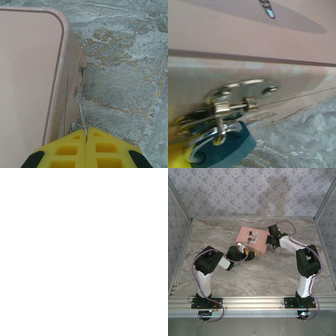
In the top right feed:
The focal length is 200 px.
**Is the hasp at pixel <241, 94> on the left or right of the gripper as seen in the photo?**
Hmm, left.

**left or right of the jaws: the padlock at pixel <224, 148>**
Left, judging by the image.

